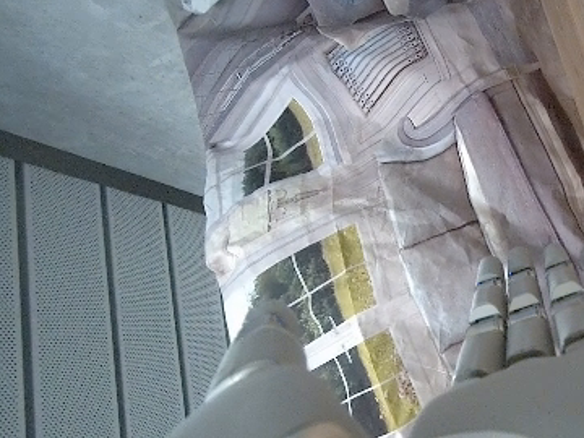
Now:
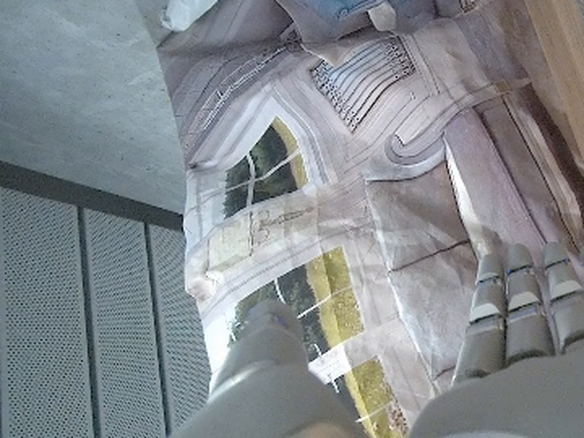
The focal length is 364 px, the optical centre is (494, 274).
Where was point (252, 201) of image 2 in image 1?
[269, 181]
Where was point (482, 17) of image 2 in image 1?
[494, 2]
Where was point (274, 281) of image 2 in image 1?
[292, 256]
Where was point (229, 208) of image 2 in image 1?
[248, 187]
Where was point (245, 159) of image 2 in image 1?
[263, 140]
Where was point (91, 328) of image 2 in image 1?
[114, 302]
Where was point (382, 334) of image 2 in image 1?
[393, 309]
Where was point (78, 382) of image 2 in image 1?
[103, 352]
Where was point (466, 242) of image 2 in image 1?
[474, 222]
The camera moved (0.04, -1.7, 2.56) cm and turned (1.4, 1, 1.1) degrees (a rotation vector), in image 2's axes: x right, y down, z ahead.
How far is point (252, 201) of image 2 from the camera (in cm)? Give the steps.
Match in image 1: (269, 181)
Lens distortion: small, but non-square pixels can throw off triangulation
Depth by eye ≈ 72.1 cm
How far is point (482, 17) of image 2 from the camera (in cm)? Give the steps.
Match in image 1: (494, 2)
Lens distortion: small, but non-square pixels can throw off triangulation
Depth by eye ≈ 66.9 cm
